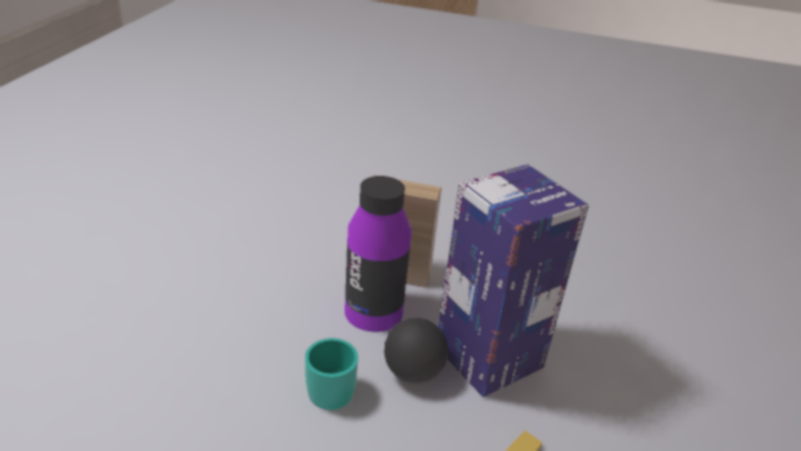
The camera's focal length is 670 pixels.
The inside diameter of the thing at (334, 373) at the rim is 2.9cm.
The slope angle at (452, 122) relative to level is 0 deg.
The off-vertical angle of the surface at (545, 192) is 90 deg.
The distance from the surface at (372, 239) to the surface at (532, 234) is 11.4cm.
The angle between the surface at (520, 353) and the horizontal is 90 deg.
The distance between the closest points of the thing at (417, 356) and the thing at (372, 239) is 2.3cm.
